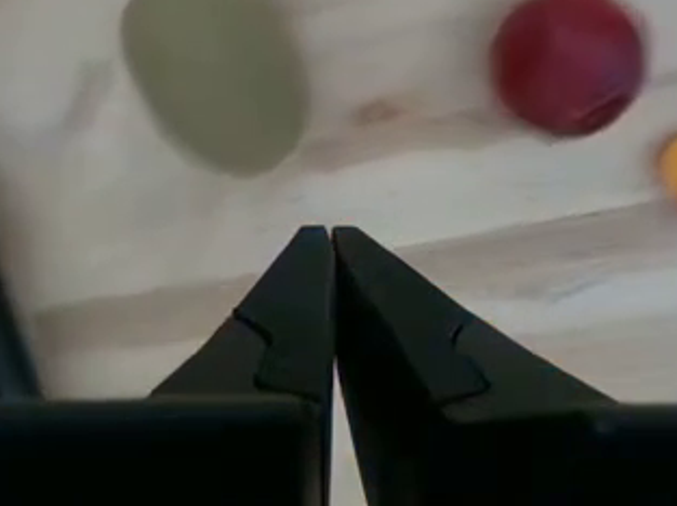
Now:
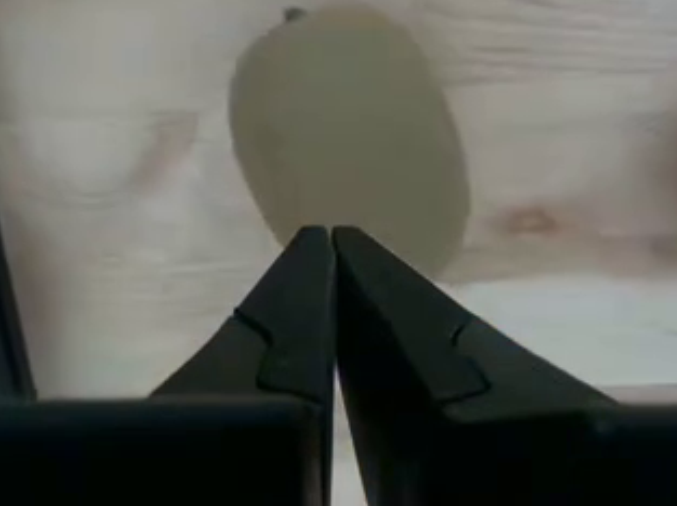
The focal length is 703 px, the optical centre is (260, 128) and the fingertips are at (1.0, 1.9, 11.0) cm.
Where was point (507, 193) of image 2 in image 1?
[353, 93]
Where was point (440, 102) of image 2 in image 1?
[285, 25]
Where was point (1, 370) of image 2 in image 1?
out of view
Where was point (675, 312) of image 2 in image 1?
[498, 168]
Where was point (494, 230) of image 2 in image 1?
[350, 124]
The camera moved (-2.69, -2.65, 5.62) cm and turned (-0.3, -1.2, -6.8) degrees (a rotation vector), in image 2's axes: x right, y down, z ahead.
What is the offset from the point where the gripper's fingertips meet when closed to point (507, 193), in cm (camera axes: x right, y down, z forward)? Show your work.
In image 1: (353, 93)
Lens distortion: small
With the camera's turn undone = (353, 93) rotated by (0.3, 1.2, 6.8) degrees = (372, 101)
Parallax in x = 372 - 507 = -135 px
Pixels from centre = 372 - 260 = 112 px
Depth = (focal length · move right - pixels from centre · move ahead) / parallax = (703 · (-2.69) - 112 · 5.62) / (-135) = (-1891.07 - 629.44) / (-135) = -2520.51 / (-135) = 18.7 cm
Right of the camera = (x - centre x) · depth / focal length = (507 - 260) · 18.7 / 703 = 6.6 cm
Down from the camera = (y - centre y) · depth / focal length = (193 - 128) · 18.7 / 703 = 1.7 cm
From the fingertips = (right, down, depth) - fingertips = (6.6, 1.7, 18.7) - (1.0, 1.9, 11.0) = (5.6, -0.2, 7.7) cm
Is that point where the fingertips would close? no
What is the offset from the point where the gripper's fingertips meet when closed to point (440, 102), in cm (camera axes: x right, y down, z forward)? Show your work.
In image 1: (285, 25)
Lens distortion: small
With the camera's turn undone = (285, 25) rotated by (0.3, 1.2, 6.8) degrees = (312, 26)
Parallax in x = 312 - 440 = -128 px
Pixels from centre = 312 - 260 = 52 px
Depth = (focal length · move right - pixels from centre · move ahead) / parallax = (703 · (-2.69) - 52 · 5.62) / (-128) = (-1891.07 - 292.24) / (-128) = -2183.31 / (-128) = 17.1 cm
Right of the camera = (x - centre x) · depth / focal length = (440 - 260) · 17.1 / 703 = 4.4 cm
Down from the camera = (y - centre y) · depth / focal length = (102 - 128) · 17.1 / 703 = -0.6 cm
From the fingertips = (right, down, depth) - fingertips = (4.4, -0.6, 17.1) - (1.0, 1.9, 11.0) = (3.4, -2.5, 6.1) cm
Is that point where the fingertips would close? no
